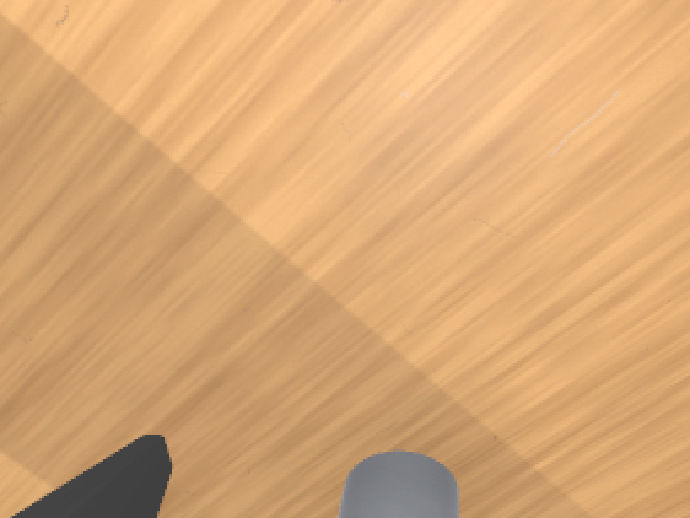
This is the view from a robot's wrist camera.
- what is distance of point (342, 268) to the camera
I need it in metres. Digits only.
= 0.173
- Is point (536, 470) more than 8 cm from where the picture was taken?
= Yes
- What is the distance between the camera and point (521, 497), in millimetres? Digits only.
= 202
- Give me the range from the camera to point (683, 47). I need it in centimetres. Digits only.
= 13.4
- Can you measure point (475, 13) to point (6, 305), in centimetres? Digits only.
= 15.5
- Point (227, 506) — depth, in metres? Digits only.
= 0.223
